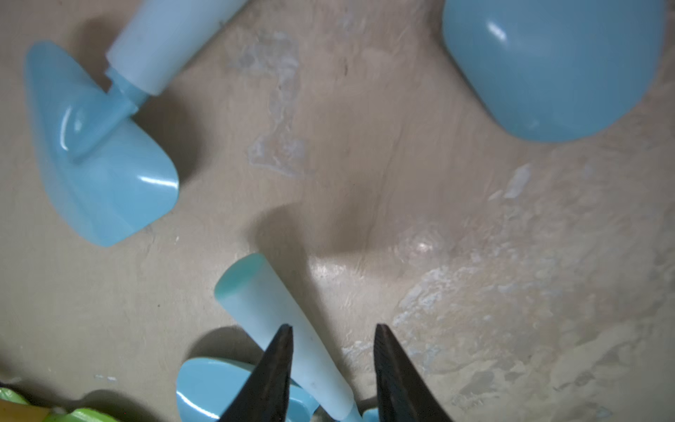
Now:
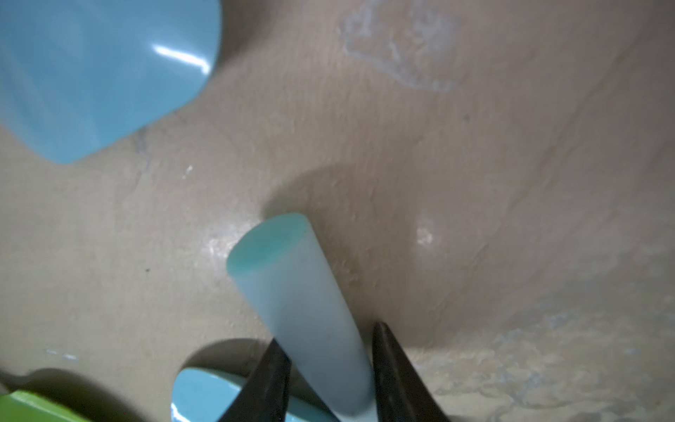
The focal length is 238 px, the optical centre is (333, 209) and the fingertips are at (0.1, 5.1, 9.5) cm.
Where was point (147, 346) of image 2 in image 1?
[162, 362]
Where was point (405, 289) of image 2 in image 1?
[322, 294]
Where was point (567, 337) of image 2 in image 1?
[441, 313]
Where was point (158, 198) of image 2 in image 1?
[161, 258]
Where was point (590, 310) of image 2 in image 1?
[447, 291]
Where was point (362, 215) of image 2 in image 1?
[283, 250]
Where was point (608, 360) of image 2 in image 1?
[476, 326]
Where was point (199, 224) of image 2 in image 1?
[187, 270]
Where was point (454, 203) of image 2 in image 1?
[335, 235]
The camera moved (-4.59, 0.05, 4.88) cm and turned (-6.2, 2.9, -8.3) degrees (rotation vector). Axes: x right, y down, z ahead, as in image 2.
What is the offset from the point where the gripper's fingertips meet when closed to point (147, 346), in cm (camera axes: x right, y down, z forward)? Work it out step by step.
Match in image 1: (162, 362)
Lens distortion: small, but non-square pixels can throw off triangulation
Estimated depth ≈ 10.9 cm
Right of the camera ≈ -8.6 cm
Down from the camera ≈ 5.9 cm
Offset = (right, down, depth) - fingertips = (-8.6, 5.9, 10.9) - (0.1, 5.1, 9.5) = (-8.7, 0.8, 1.4) cm
Would closing now pinch that exact spot? no
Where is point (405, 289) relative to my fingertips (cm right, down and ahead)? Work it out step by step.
Match in image 1: (322, 294)
Lens distortion: small
Without the rotation = (322, 294) rotated by (6.2, -2.9, 8.3) degrees = (300, 263)
Parallax in x = 300 - 405 = -105 px
Pixels from centre = 300 - 333 = -33 px
Depth = (focal length · move right - pixels from centre · move ahead) / parallax = (238 · (-4.59) - (-33) · 4.88) / (-105) = (-1092.42 - (-161.04)) / (-105) = -931.38 / (-105) = 8.9 cm
Right of the camera ≈ 2.7 cm
Down from the camera ≈ 2.8 cm
Offset = (right, down, depth) - fingertips = (2.7, 2.8, 8.9) - (0.1, 5.1, 9.5) = (2.6, -2.3, -0.6) cm
Would closing now pinch that exact spot? no
